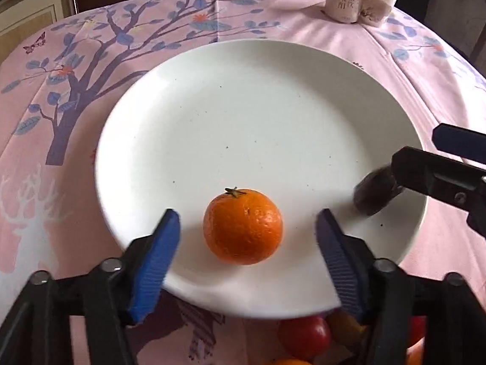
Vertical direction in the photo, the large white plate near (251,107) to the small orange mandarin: down.
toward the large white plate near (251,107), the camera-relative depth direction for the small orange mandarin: farther
